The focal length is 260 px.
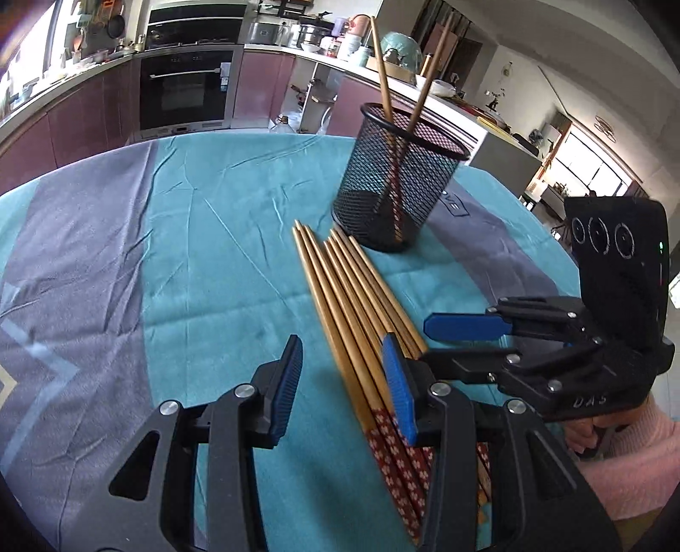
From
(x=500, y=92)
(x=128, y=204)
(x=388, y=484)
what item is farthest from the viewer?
(x=500, y=92)

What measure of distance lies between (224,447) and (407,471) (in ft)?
0.30

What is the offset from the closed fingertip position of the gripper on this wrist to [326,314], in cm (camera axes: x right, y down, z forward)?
(-0.9, -1.1, 2.1)

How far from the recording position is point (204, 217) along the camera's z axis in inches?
6.87

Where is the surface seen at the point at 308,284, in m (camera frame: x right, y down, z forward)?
(-0.022, 0.007, 0.166)

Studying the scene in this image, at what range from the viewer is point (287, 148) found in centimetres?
27.4

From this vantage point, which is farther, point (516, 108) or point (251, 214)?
point (516, 108)

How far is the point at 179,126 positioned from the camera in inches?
63.56

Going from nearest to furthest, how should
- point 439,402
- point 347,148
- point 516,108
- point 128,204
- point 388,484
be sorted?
point 439,402
point 388,484
point 128,204
point 347,148
point 516,108

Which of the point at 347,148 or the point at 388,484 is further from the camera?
the point at 347,148

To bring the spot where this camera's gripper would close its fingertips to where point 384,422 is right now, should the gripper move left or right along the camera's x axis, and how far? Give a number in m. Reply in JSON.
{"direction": "right", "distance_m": 0.021}

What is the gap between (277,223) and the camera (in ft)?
0.64

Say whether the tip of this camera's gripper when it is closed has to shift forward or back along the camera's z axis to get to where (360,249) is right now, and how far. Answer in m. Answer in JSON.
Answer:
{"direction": "forward", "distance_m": 0.068}

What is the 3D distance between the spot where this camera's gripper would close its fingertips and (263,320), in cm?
4.6

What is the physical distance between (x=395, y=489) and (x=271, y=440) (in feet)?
0.25

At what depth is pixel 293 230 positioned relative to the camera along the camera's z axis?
192mm

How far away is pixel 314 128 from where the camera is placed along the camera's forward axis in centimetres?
155.7

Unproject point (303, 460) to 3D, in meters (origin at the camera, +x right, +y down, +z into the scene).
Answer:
(-0.018, 0.086, 0.097)

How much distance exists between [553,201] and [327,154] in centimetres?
496.7

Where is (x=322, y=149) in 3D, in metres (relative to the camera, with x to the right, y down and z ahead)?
(-0.025, -0.153, 0.296)

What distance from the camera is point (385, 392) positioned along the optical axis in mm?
127

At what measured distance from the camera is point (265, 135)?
27.6cm

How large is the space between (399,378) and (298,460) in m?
0.06

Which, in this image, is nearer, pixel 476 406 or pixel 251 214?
pixel 476 406

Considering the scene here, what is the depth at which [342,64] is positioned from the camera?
3.209 feet

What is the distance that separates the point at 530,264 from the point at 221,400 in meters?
0.37

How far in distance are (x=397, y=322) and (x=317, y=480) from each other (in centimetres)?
10.5
